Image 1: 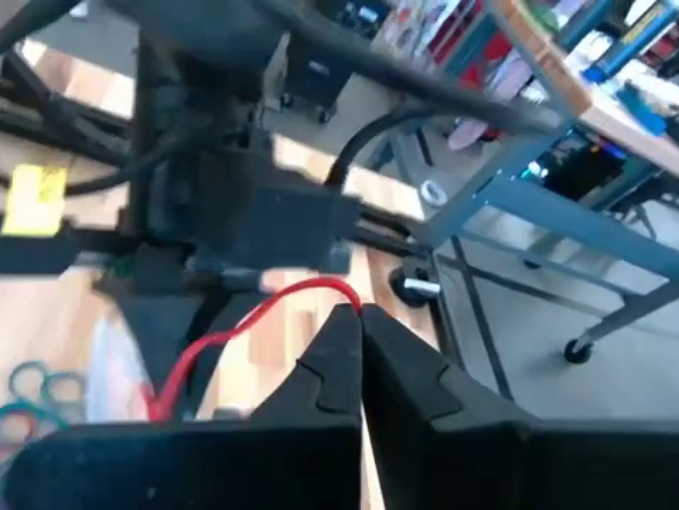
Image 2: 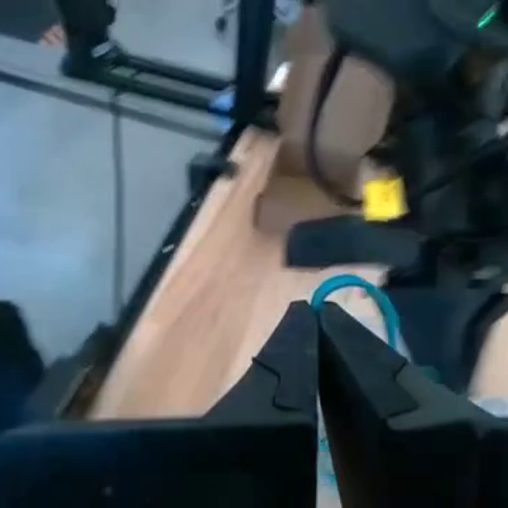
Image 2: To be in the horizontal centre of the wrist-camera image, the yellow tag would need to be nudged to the left.
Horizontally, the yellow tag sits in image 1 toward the left.
